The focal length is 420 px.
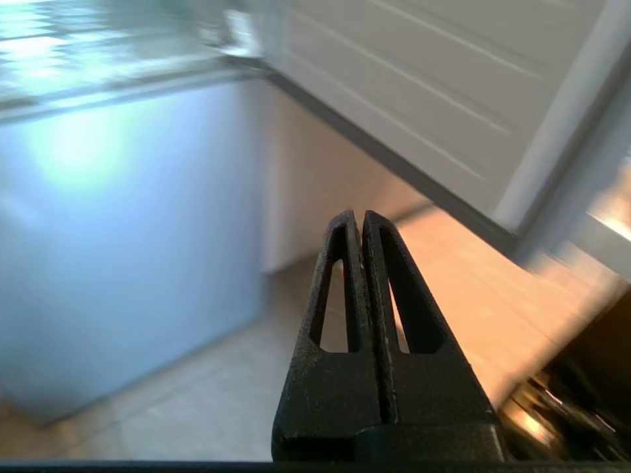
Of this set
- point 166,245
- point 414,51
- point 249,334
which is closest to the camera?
point 414,51

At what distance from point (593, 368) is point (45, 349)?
1.317 metres

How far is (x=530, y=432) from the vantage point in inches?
43.32

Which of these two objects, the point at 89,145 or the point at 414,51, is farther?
the point at 89,145

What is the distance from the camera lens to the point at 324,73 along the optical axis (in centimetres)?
53.5

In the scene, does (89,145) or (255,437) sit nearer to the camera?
(89,145)

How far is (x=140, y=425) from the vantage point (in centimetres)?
105.5

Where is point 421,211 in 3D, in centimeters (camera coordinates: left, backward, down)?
(-42.3, -169.2, -10.3)

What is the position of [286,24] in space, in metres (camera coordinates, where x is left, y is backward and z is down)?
(0.037, -0.556, -0.278)

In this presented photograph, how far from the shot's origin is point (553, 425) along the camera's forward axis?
1.101 metres

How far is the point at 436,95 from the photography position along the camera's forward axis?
41.5cm

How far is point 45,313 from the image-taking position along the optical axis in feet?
2.625

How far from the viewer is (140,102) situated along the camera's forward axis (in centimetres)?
66.2

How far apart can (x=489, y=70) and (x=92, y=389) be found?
3.566 feet

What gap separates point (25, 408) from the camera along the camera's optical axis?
93.8cm

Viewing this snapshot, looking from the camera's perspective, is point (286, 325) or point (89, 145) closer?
point (89, 145)

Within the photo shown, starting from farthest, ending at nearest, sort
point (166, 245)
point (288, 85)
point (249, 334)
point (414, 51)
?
1. point (249, 334)
2. point (166, 245)
3. point (288, 85)
4. point (414, 51)

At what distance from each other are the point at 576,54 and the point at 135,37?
2.034 feet

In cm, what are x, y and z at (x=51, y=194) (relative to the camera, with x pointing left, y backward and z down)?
(41.1, -66.8, -6.5)

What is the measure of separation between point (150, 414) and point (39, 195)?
0.659 meters

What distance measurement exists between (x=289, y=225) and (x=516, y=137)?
849 mm

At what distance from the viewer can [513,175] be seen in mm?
386

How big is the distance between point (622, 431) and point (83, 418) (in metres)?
1.346
